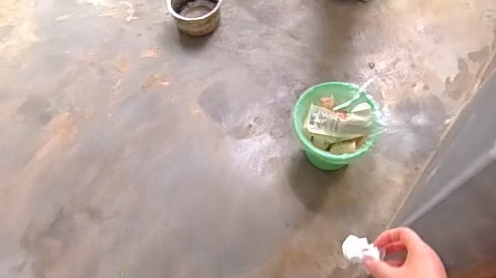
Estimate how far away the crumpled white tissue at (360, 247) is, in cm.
55.7
